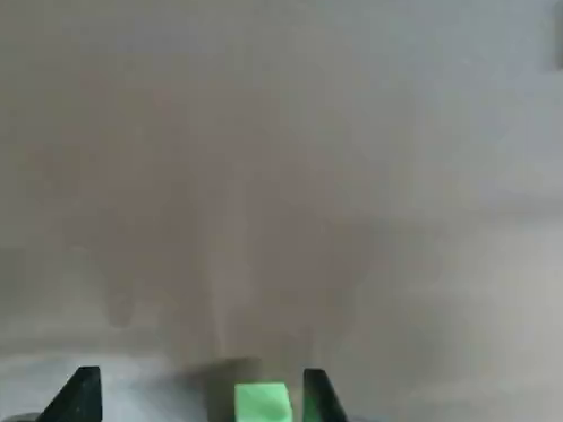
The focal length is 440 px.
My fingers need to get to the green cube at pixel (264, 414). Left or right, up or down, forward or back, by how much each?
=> right: 2.1 cm / down: 0.5 cm / back: 1.2 cm
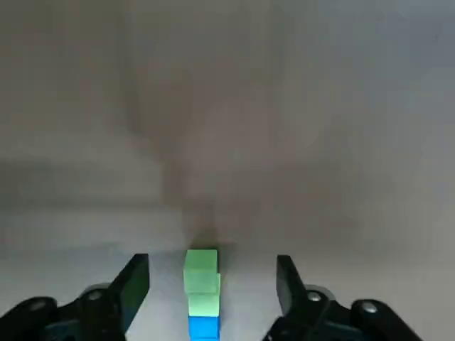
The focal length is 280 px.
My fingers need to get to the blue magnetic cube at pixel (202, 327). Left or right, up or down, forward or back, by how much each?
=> left: 0.9 cm / down: 5.4 cm / forward: 1.9 cm
